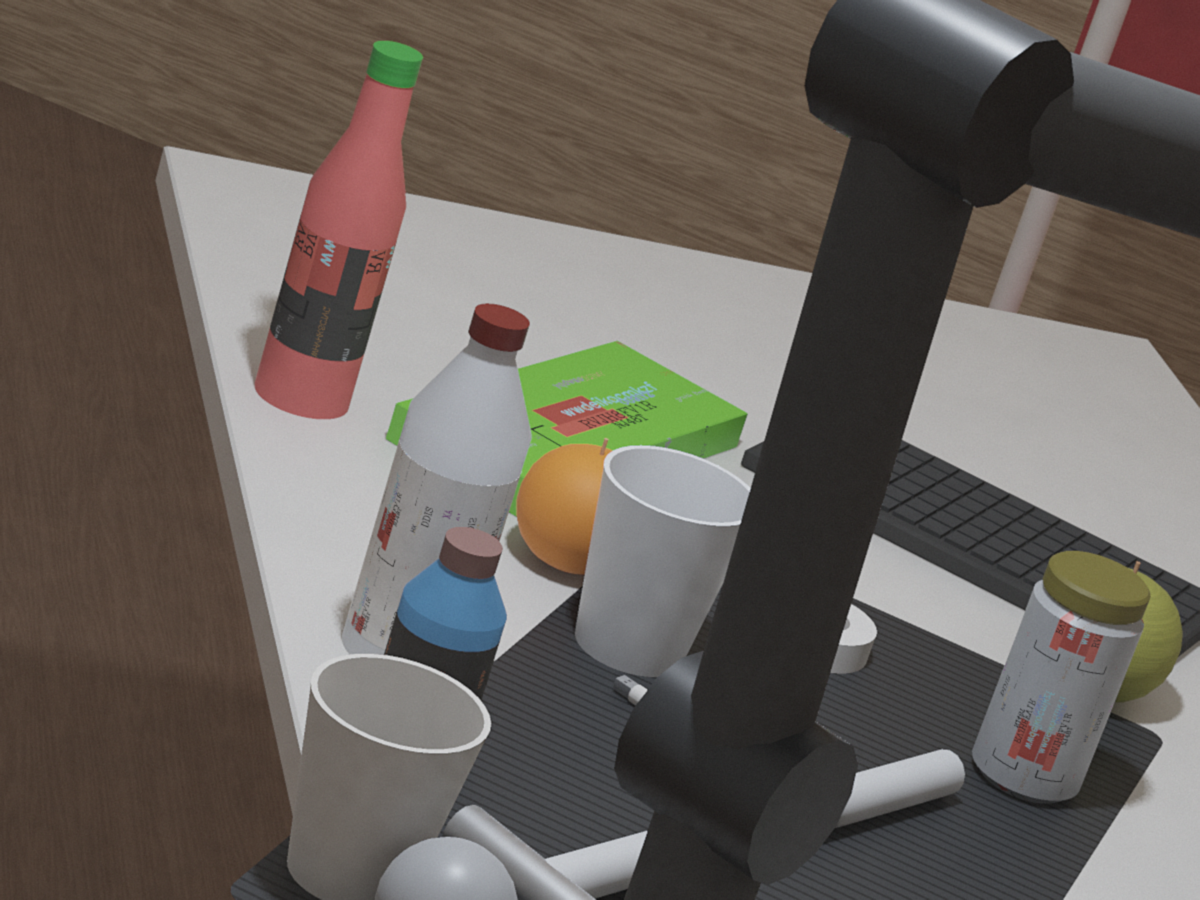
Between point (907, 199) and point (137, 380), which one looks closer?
point (907, 199)

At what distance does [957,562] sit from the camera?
2.249 m

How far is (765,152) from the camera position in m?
4.335

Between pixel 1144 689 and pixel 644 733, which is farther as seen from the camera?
pixel 1144 689

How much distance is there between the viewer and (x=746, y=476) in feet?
7.545

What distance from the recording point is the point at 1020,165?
1.377 metres

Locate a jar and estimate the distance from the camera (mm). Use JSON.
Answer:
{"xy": [1061, 677], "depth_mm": 1968}

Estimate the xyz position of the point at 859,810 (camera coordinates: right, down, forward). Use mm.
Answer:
(137, 191, 1906)

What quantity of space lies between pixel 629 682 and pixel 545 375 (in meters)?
0.359

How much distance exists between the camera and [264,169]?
2.543m

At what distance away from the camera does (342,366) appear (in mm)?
2180

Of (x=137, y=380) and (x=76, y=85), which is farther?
(x=76, y=85)

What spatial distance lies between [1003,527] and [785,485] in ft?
2.913

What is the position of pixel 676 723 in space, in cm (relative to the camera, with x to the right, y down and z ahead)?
(3.2, 11.4, 150.3)

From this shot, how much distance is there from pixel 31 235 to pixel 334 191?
216.4 centimetres

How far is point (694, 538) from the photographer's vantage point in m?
1.959

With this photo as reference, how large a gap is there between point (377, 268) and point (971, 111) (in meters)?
0.870

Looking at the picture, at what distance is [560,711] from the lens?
6.373ft
